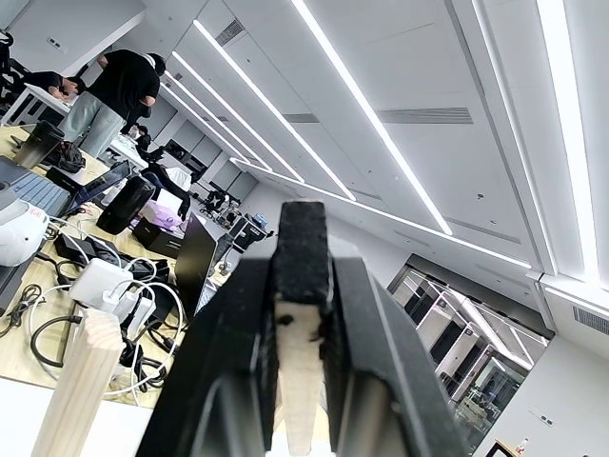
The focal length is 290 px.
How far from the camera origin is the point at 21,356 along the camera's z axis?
1.268 ft

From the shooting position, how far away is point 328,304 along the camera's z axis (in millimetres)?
63

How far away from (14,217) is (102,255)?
0.34 m

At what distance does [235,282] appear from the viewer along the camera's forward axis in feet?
0.23

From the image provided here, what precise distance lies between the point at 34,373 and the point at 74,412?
31.0 centimetres

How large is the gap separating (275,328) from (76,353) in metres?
0.18

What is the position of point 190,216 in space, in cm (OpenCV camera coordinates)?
(-40.7, -6.7, 104.8)

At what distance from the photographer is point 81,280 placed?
1.669 ft

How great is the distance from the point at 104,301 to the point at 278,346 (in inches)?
22.05

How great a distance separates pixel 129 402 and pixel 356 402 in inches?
20.66

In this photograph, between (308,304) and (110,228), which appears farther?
(110,228)

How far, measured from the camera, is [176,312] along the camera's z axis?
2.591 feet

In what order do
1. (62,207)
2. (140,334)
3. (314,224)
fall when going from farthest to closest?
(62,207)
(140,334)
(314,224)

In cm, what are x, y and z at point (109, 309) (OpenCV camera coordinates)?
(-33.7, 13.1, 50.7)

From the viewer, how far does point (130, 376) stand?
45.2 centimetres

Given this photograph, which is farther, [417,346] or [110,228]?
[110,228]

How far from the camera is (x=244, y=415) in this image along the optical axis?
0.182ft

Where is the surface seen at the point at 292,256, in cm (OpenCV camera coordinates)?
(-0.2, 0.5, 6.9)

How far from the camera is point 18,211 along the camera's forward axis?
457 millimetres

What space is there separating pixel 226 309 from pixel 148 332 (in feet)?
2.23

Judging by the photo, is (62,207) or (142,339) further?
(62,207)

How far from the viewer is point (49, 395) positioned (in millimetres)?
361

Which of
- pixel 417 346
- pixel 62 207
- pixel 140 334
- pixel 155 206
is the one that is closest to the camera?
pixel 417 346
